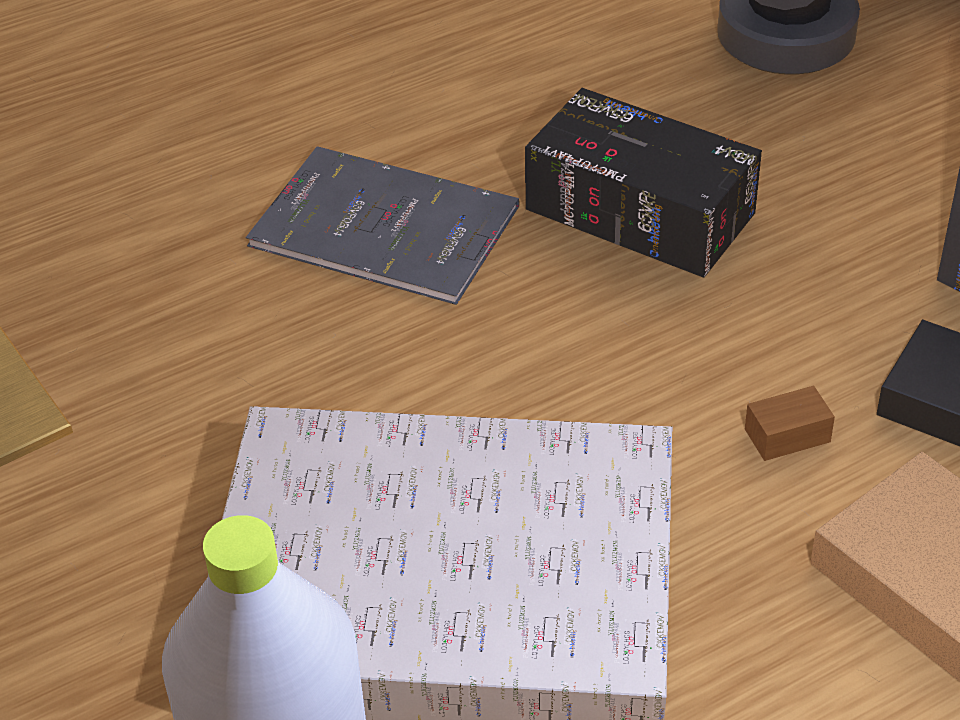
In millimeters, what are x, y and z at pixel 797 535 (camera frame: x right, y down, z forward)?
(202, 112, 1166)

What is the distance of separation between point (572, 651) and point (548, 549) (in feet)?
0.25

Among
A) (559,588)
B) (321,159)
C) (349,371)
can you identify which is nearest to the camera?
(559,588)

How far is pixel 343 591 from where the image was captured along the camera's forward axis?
1076mm

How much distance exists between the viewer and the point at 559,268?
1.35m

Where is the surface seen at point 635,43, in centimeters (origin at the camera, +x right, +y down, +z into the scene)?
(13.1, -26.8, 154.8)

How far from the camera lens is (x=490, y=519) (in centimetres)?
111.2

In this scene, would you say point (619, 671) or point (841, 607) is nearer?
point (619, 671)

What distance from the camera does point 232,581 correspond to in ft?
2.52

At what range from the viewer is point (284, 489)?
1133 mm

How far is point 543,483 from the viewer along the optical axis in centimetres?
113.1

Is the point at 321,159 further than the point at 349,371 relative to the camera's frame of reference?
Yes

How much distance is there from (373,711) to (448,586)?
8.4cm

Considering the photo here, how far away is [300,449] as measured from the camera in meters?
1.16

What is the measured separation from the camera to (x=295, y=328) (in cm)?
131.3

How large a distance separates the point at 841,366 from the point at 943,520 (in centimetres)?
17.5

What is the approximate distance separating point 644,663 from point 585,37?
686 mm
